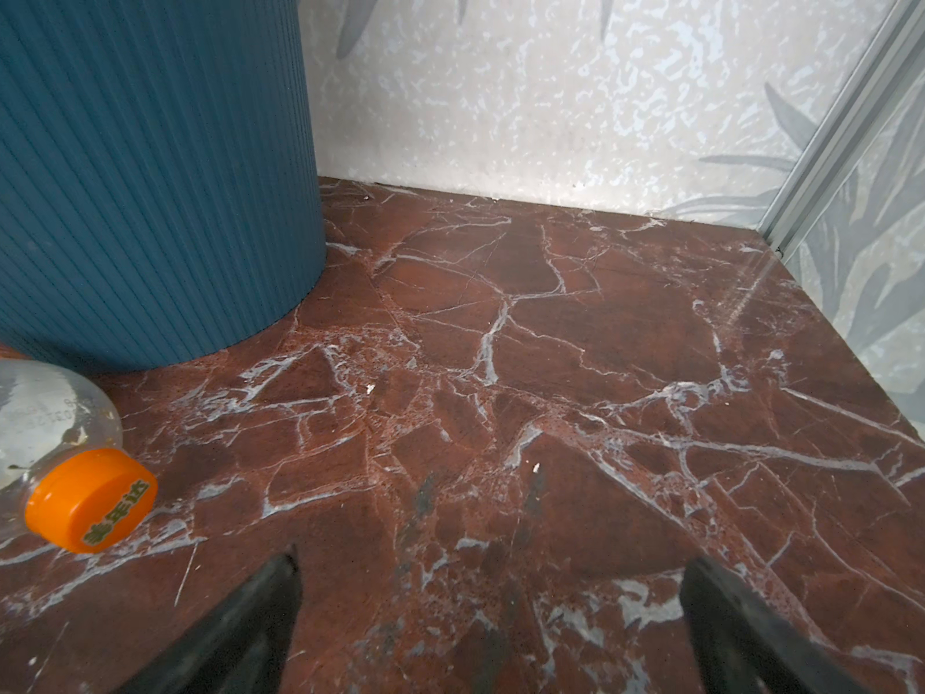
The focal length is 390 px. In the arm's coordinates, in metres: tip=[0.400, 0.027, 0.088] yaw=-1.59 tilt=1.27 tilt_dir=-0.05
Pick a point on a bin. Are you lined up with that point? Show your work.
Bin: pixel (126, 181)
Where the gripper would land if it went straight down: (463, 651)
Gap right in the picture: about -0.146 m
Gap up in the picture: about 0.127 m
Picture right, in the arm's axes = (cos(yaw), sin(yaw)) = (cos(-1.59), sin(-1.59)) = (-0.019, -1.000)
Picture up, in the arm's axes = (-sin(yaw), cos(yaw)) = (1.000, -0.019)
Move = gap right * picture right + gap up * picture up = -0.146 * (-0.019, -1.000) + 0.127 * (1.000, -0.019) = (0.130, 0.144) m
New position = tip + move = (0.400, 0.027) + (0.130, 0.144) = (0.530, 0.171) m
Distance to move = sqrt(0.130^2 + 0.144^2) = 0.194 m
Lined up (within 0.02 m)? 0.194 >= 0.02, so no
